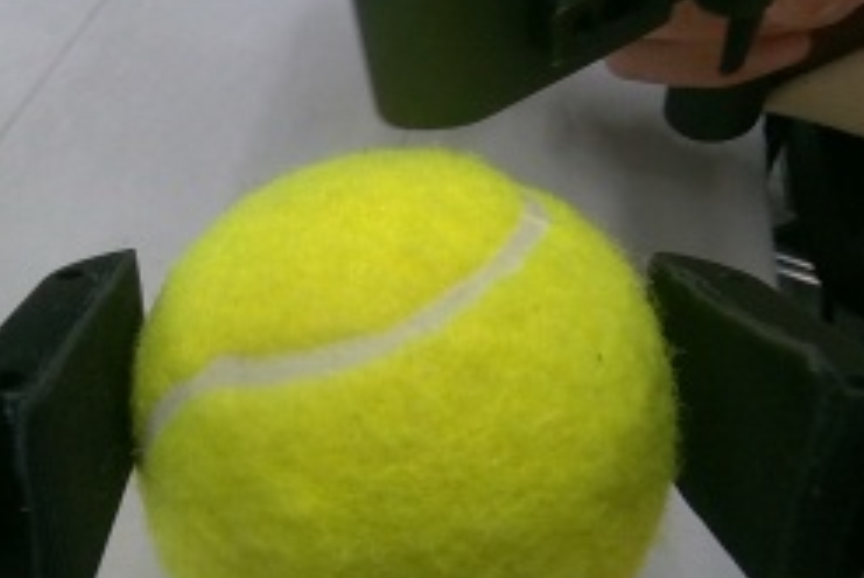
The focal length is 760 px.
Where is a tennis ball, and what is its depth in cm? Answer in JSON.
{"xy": [400, 394], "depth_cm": 7.0}
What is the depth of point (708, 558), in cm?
15.7
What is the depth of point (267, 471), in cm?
7.4
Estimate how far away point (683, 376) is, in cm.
9.5
